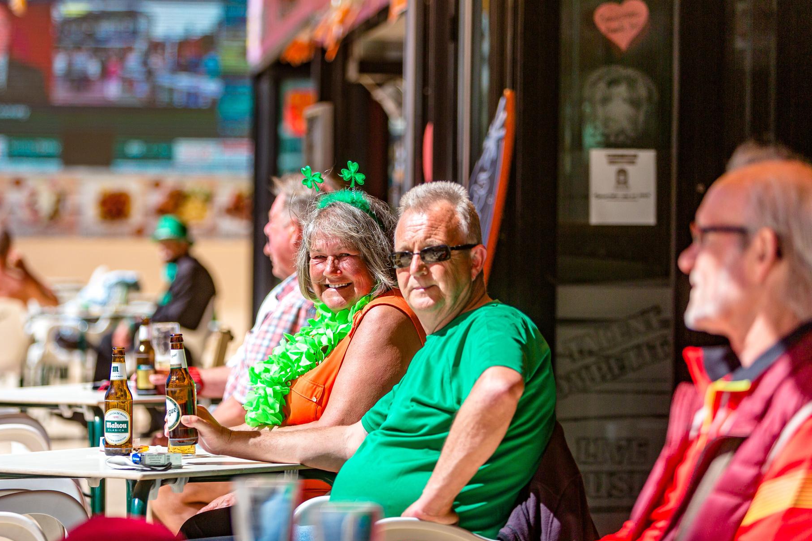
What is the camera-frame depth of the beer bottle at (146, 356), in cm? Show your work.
Edges: (143, 318), (146, 394)
True size across the line of sight ≈ 27.8 cm
Apparent size = √((146 − 143)² + (394 − 318)²) = 76 px
Focal length ≈ 2040 px
Distance = focal length × true size ÷ apparent size = 2040 × 27.8 ÷ 76 = 746.2 cm
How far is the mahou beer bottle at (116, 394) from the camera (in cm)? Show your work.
Edges: (118, 346), (118, 455)
True size across the line of sight ≈ 26.7 cm
Apparent size = 455 − 346 = 109 px
Distance = focal length × true size ÷ apparent size = 2040 × 26.7 ÷ 109 = 499.7 cm
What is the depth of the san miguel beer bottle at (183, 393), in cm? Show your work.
Edges: (175, 333), (182, 454)
True size across the line of sight ≈ 29.5 cm
Apparent size = √((182 − 175)² + (454 − 333)²) = 121 px
Distance = focal length × true size ÷ apparent size = 2040 × 29.5 ÷ 121 = 497.4 cm
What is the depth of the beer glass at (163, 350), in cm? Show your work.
Edges: (165, 322), (165, 372)
True size across the line of sight ≈ 19.3 cm
Apparent size = 372 − 322 = 50 px
Distance = focal length × true size ÷ apparent size = 2040 × 19.3 ÷ 50 = 787.4 cm
